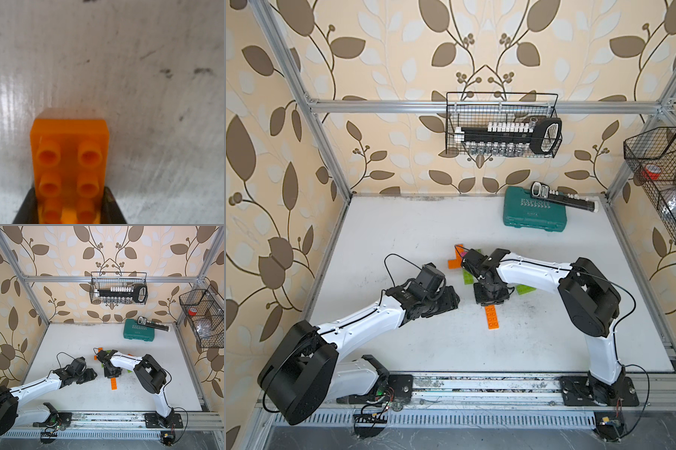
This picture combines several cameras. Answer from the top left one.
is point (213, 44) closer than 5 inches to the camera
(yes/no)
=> Yes.
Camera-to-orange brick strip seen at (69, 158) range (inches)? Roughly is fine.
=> 3
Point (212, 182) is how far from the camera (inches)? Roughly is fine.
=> 5
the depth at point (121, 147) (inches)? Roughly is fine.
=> 4
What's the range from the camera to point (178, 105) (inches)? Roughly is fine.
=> 4
